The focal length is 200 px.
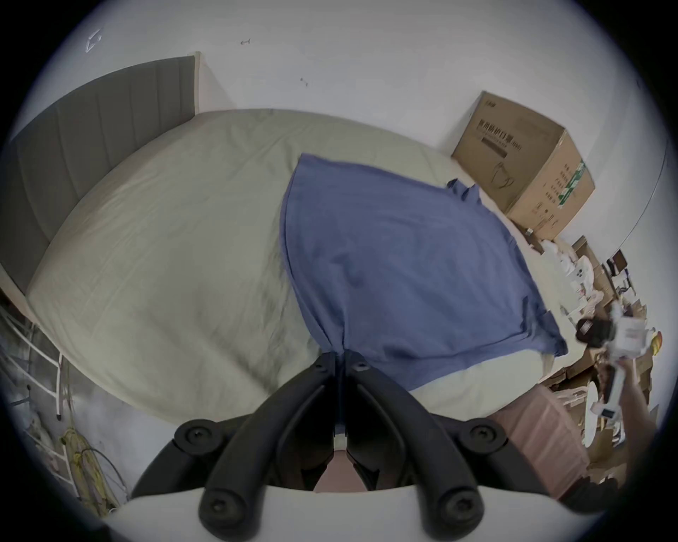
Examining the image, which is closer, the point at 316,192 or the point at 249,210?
the point at 249,210

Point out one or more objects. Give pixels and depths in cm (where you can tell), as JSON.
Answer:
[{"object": "shirt", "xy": [403, 263], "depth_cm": 28.7}, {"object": "grey headboard", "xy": [91, 148]}]

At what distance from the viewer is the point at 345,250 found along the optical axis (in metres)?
0.27

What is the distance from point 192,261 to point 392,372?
274mm

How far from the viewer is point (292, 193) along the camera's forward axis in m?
0.33

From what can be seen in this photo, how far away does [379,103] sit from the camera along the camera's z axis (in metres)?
0.79

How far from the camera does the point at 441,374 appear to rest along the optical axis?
0.662 ft

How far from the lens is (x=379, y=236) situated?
30.8 cm

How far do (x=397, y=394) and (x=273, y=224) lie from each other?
0.896ft

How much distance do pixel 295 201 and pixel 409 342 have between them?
0.27 metres

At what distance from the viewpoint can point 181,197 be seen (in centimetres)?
27.6

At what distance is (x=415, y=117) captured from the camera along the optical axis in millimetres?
834

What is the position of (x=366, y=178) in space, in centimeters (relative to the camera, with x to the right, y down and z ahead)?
(6.1, -20.9, 41.5)

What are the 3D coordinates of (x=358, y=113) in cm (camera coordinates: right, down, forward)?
(10.3, -83.1, 83.6)

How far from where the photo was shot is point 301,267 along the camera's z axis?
24.0 centimetres

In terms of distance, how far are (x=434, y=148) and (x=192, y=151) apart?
121.3 centimetres

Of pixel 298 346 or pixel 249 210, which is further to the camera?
pixel 249 210

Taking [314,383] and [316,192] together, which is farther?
[316,192]
